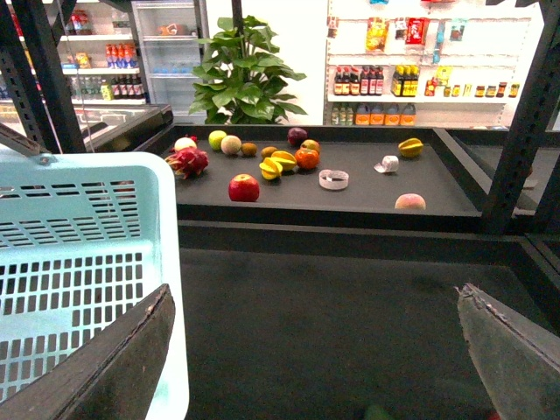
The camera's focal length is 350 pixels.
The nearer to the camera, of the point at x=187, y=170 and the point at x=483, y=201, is the point at x=483, y=201.
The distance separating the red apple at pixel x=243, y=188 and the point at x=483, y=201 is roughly 687 mm.
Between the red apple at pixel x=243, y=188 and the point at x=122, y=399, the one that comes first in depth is the point at x=122, y=399.
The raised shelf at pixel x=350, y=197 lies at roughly 1090 mm from the camera.
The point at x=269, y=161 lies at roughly 1224 mm from the camera.
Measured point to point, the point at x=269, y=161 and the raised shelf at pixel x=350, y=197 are 317 mm apart.
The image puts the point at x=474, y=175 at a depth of 1063 mm.
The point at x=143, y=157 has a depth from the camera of 366 mm.
